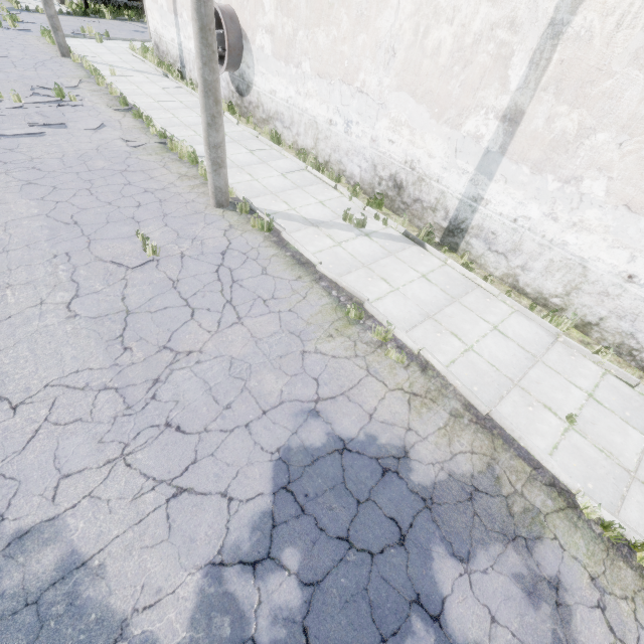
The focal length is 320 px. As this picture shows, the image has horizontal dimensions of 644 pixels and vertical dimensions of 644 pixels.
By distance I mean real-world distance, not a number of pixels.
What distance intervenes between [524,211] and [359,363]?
5168mm

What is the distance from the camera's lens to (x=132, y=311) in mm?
5809

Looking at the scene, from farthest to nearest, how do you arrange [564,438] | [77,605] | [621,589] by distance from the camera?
1. [564,438]
2. [621,589]
3. [77,605]

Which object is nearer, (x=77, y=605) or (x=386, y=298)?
(x=77, y=605)

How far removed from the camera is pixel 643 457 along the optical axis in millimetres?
5238

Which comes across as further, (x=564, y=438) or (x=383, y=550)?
(x=564, y=438)

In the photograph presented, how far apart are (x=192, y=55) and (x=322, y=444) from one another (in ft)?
62.2

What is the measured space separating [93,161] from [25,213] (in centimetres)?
310

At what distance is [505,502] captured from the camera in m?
4.44

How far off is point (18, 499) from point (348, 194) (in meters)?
9.59

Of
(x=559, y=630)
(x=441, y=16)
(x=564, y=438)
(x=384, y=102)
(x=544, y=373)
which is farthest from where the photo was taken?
(x=384, y=102)

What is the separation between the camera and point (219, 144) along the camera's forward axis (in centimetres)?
758

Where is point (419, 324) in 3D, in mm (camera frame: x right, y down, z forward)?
(2003, 52, 6641)

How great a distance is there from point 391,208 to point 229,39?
9.10 meters

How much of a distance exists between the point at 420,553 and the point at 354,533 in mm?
814

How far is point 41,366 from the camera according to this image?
4.84 metres

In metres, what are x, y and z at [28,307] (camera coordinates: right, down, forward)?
(-5.06, -0.25, 5.55)

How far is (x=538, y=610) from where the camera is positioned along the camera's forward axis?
3.67 m

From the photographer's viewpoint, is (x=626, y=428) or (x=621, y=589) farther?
(x=626, y=428)

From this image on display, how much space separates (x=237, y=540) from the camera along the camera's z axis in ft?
12.2

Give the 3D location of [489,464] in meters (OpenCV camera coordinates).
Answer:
(2.49, 2.12, 4.79)

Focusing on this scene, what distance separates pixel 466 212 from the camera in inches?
320

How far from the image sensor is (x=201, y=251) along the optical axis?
7.29 metres
